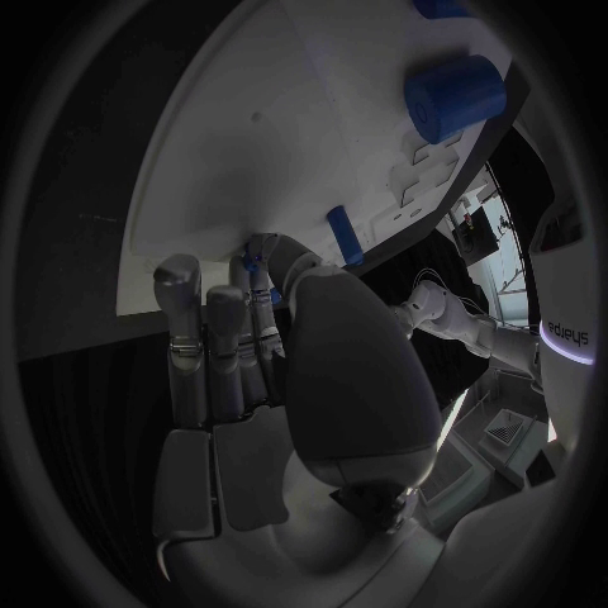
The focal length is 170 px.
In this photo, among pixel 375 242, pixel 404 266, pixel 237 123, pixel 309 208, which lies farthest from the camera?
pixel 404 266

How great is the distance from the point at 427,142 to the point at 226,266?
0.615ft

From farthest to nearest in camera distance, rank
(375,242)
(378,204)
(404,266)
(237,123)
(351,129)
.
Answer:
(404,266) → (375,242) → (378,204) → (351,129) → (237,123)

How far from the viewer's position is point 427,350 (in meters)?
1.091

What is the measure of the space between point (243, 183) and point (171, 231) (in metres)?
0.040

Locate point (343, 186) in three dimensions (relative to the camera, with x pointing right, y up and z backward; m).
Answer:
(0.031, 0.066, -0.108)

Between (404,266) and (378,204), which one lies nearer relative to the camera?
(378,204)

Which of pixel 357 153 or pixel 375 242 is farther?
pixel 375 242

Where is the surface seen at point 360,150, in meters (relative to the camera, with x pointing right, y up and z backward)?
(0.040, 0.080, -0.090)

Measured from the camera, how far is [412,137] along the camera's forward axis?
0.275ft

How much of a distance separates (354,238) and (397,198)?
7.7 cm

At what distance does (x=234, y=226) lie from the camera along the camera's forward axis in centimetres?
9.3

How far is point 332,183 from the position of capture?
0.100 metres

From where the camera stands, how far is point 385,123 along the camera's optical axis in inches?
2.84

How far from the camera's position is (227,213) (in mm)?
81

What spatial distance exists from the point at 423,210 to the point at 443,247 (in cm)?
145.9

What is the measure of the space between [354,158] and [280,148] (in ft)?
0.201

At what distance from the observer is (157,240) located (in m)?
0.065

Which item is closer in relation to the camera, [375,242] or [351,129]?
[351,129]

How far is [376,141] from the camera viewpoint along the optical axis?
0.086m

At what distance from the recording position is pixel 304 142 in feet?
0.212

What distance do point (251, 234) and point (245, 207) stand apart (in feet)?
0.089

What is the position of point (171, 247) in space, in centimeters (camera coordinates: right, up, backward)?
(-6.9, 2.4, -7.6)
